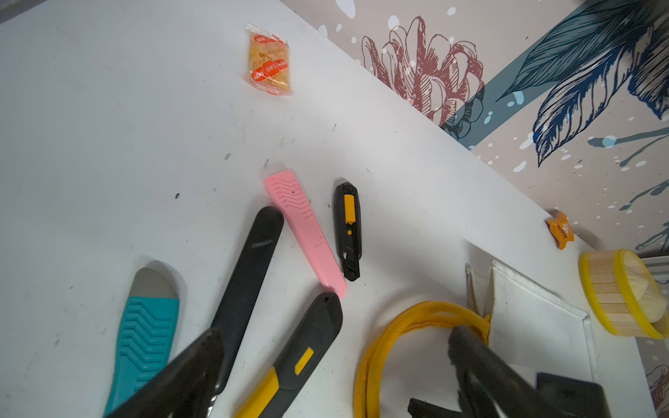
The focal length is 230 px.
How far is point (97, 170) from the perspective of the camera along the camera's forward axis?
194 millimetres

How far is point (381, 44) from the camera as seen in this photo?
1.324 feet

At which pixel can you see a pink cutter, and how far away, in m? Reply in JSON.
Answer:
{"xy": [305, 225], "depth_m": 0.249}

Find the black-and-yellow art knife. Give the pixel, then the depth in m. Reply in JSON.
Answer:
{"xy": [305, 347], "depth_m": 0.202}

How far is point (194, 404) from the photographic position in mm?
80

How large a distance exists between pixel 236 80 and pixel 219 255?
0.196m

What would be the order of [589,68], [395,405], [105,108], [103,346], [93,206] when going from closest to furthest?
1. [103,346]
2. [93,206]
3. [105,108]
4. [395,405]
5. [589,68]

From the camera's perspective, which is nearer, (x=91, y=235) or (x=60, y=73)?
(x=91, y=235)

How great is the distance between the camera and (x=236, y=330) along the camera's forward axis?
0.191m

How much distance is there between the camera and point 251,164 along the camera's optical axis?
25.7cm

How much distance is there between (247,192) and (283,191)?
0.037m

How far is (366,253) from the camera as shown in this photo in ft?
0.942

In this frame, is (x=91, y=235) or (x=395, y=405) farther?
(x=395, y=405)

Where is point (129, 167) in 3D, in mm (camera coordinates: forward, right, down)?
(205, -178, -30)

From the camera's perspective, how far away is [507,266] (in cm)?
40.5

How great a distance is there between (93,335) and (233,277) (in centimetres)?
9.4

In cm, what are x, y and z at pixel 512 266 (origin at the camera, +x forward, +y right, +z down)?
(41.1, 31.4, 10.3)

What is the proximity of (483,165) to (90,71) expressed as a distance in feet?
1.952

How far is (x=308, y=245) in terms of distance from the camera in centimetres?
24.5
